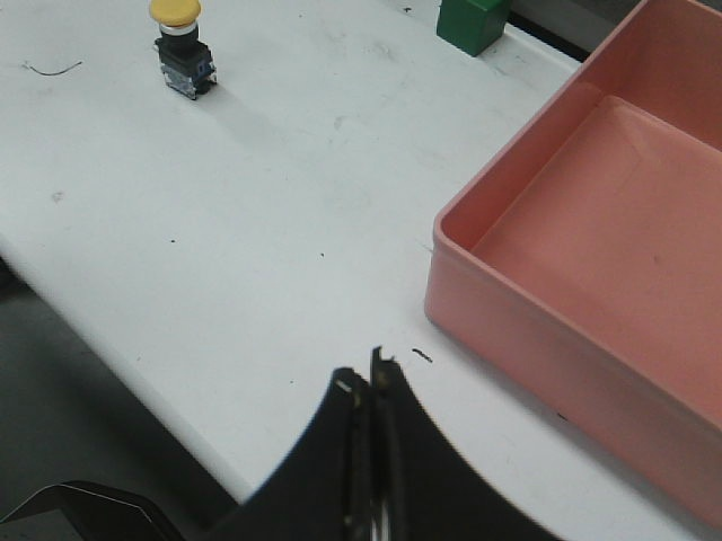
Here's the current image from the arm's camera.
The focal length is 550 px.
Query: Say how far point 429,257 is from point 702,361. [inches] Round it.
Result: 8 in
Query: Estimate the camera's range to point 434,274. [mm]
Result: 327 mm
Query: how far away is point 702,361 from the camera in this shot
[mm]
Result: 375 mm
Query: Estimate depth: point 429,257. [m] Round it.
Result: 0.41 m
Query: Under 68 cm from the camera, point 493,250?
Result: Yep
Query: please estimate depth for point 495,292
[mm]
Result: 294 mm
